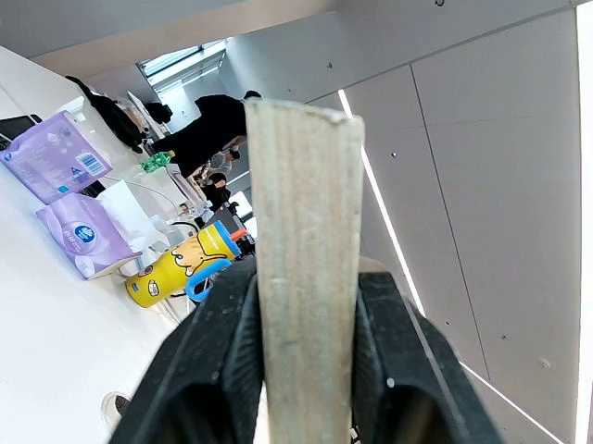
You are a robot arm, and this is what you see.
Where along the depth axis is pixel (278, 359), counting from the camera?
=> approximately 6.9cm
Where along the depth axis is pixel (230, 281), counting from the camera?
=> approximately 7.2cm
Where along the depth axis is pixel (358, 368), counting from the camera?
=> approximately 6.5cm
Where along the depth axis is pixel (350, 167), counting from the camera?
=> approximately 6.1cm
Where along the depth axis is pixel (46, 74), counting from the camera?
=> approximately 81.2cm
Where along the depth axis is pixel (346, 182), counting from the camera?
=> approximately 6.2cm
